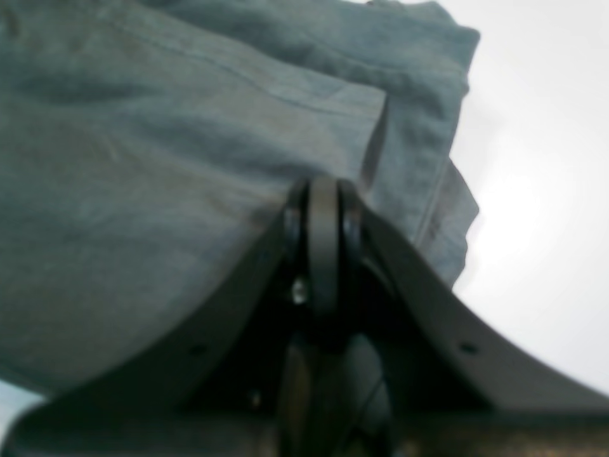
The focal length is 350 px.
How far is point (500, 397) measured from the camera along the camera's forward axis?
4.5 centimetres

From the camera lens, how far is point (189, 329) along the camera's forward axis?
0.201ft

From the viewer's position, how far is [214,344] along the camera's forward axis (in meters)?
0.06

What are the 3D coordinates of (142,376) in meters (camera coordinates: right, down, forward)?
(-0.023, 0.021, 0.052)

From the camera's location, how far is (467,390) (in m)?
0.05

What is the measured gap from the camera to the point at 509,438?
35 mm

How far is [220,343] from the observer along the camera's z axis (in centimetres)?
5.8

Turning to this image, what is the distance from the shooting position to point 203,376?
0.05m

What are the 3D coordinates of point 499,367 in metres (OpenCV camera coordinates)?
(0.030, 0.021, 0.050)

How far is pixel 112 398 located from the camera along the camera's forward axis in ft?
0.16

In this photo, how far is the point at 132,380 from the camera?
5.1 cm
